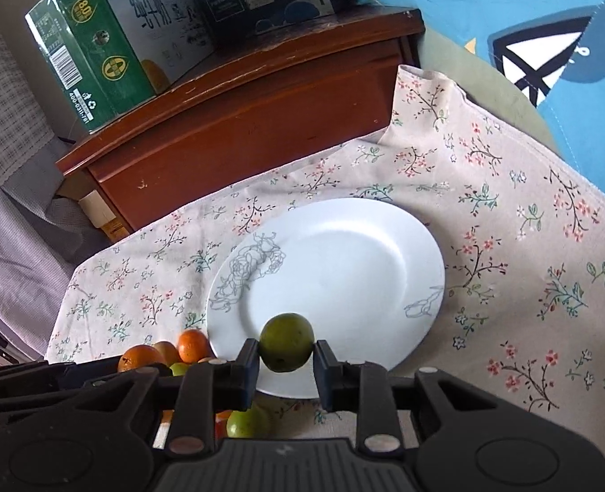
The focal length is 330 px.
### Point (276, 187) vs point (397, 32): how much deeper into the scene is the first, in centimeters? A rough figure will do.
10 cm

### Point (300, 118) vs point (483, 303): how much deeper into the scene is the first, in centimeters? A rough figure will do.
17 cm

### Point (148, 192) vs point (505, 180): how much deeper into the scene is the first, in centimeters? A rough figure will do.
17 cm

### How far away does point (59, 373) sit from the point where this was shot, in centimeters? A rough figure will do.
16 cm

